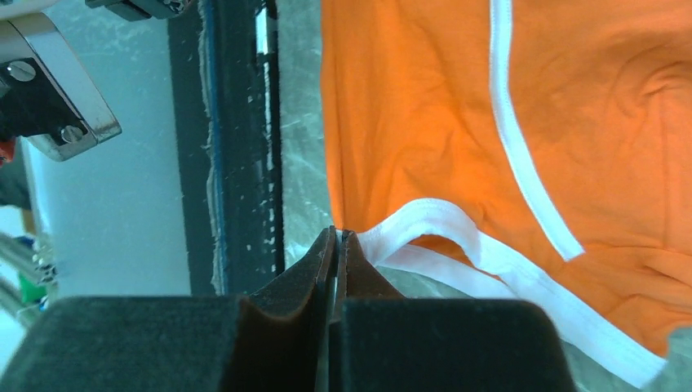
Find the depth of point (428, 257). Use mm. 196 mm
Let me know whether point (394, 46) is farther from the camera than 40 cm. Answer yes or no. no
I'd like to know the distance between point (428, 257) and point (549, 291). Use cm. 6.1 cm
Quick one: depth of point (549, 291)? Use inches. 6.5 in
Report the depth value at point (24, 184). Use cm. 63.6 cm
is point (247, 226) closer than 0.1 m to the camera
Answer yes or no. no
